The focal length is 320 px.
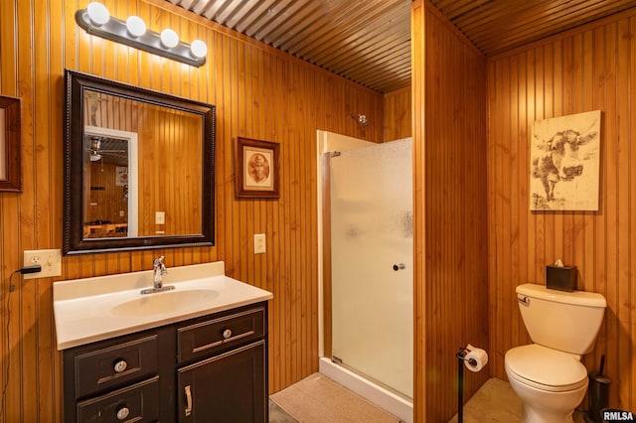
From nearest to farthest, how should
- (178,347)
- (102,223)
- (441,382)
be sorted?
1. (178,347)
2. (102,223)
3. (441,382)

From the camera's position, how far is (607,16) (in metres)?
1.90

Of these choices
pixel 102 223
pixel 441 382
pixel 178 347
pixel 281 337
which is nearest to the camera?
pixel 178 347

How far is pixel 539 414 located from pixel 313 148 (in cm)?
212

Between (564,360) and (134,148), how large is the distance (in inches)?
102

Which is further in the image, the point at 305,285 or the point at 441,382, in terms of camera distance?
the point at 305,285

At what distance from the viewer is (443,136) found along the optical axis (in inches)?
74.9

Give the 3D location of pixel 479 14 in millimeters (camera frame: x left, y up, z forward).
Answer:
(-962, 1176, 1881)

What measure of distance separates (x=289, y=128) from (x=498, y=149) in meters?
1.57

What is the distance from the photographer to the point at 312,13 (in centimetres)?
186

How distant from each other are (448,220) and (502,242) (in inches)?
28.7

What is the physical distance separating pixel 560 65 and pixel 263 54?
1.98 metres

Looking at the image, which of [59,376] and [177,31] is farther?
[177,31]

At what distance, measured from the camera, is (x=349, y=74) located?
2656 mm

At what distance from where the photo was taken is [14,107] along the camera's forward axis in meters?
1.33

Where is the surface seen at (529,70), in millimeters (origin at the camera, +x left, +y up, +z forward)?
(-1481, 986, 2213)

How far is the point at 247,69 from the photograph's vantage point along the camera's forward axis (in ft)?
6.81

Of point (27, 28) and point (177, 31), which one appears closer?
point (27, 28)

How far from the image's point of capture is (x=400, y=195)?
2.00 meters

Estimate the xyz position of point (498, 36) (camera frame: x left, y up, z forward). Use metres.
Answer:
(-1.21, 1.18, 2.12)

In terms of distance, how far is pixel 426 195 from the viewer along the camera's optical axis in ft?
5.73

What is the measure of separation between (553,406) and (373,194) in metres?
1.47

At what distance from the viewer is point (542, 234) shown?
2178 mm
